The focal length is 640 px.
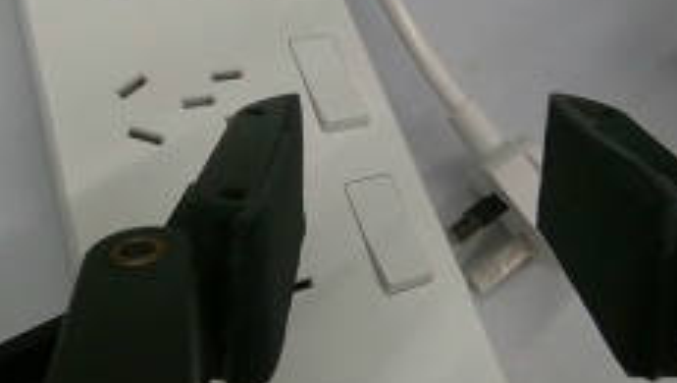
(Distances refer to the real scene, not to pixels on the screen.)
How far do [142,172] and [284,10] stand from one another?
6.1 centimetres

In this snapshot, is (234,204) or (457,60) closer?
(234,204)

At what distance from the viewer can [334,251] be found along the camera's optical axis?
0.502 feet

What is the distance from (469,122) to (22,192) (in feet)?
0.393

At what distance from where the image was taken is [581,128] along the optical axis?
93 millimetres

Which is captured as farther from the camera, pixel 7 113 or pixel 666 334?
pixel 7 113

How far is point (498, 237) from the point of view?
19.8cm

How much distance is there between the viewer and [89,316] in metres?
0.065

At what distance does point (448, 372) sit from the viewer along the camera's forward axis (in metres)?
0.150

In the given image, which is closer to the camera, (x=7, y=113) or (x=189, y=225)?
(x=189, y=225)

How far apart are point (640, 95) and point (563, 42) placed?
0.038 m

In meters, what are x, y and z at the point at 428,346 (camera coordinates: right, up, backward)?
(0.021, -0.036, -0.151)

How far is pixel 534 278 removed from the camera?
199 millimetres

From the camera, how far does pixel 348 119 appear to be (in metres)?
0.166

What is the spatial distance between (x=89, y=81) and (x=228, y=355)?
98 mm

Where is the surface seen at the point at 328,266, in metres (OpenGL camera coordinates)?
(-0.002, -0.017, -0.151)

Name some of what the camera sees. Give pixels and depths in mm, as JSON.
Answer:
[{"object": "plug", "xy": [493, 216], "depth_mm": 178}, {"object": "white power strip", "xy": [201, 54], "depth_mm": 165}]

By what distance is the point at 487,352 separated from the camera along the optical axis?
156 mm
